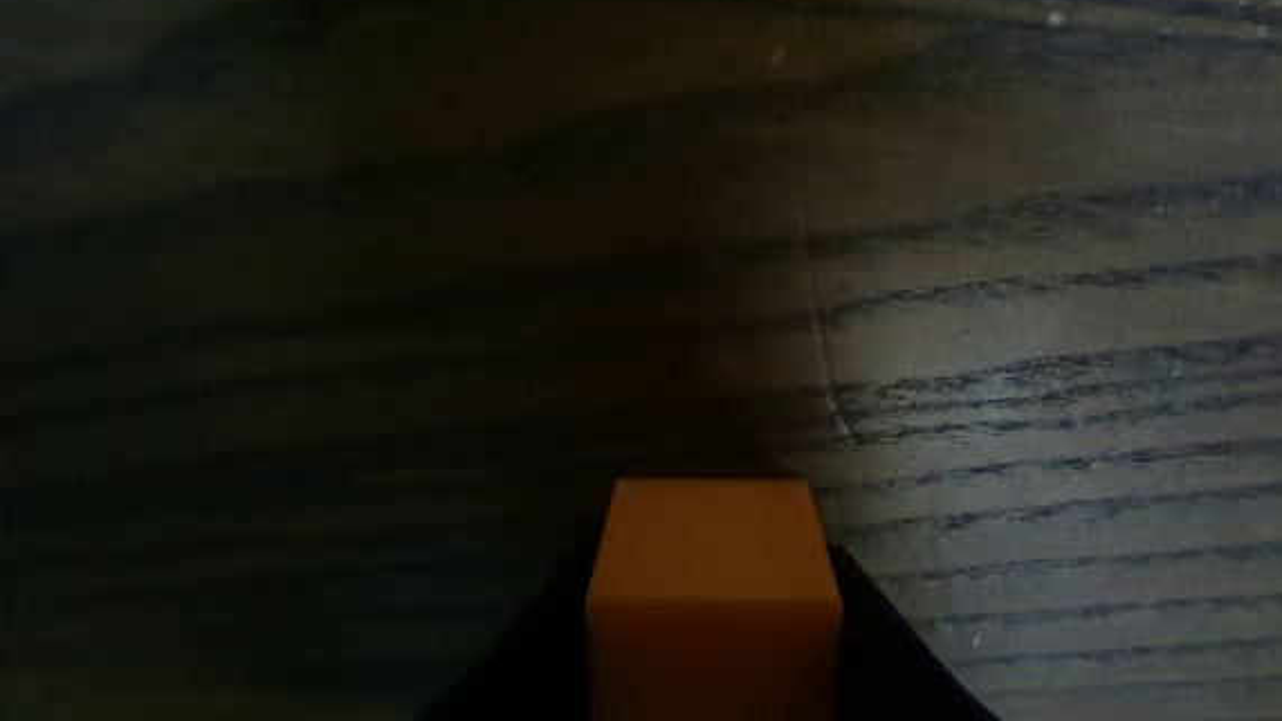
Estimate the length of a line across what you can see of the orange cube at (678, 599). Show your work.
Actual size ≈ 2.6 cm
Opposite edges: (587, 599), (838, 599)
Size in pixels = 838 - 587 = 251 px
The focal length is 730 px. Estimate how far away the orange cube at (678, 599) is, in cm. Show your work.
Distance from the camera = focal length · actual size / size in pixels = 730 · 2.6 / 251 = 7.6 cm
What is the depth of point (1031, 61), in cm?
8.7
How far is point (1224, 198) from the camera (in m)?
0.09
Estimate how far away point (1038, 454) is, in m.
0.10
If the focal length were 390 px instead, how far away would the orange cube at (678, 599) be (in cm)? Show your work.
Distance from the camera = focal length · actual size / size in pixels = 390 · 2.6 / 251 = 4.0 cm
